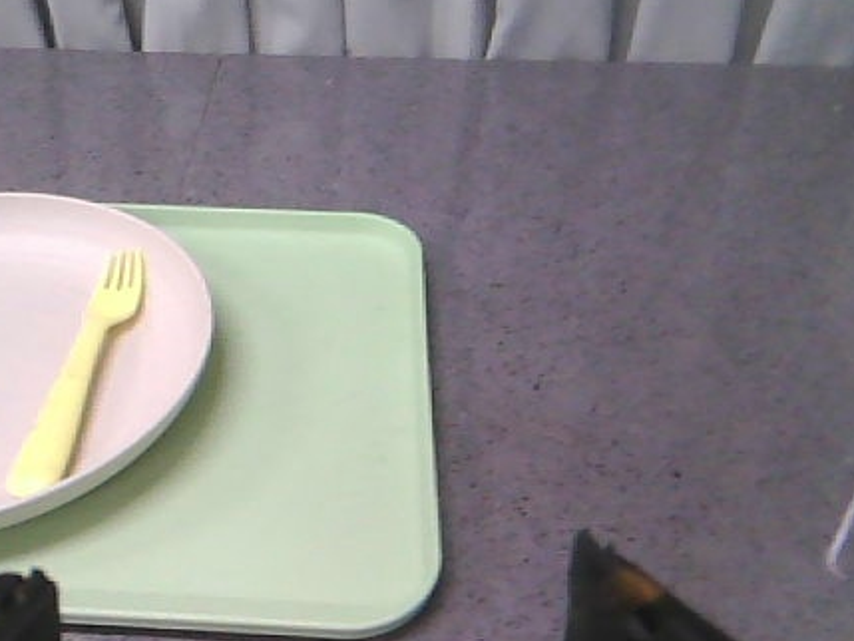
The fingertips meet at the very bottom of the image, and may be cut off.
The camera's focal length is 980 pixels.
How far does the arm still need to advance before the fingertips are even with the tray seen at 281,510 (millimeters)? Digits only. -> 239
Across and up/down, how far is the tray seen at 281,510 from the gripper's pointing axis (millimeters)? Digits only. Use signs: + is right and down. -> -7, 115
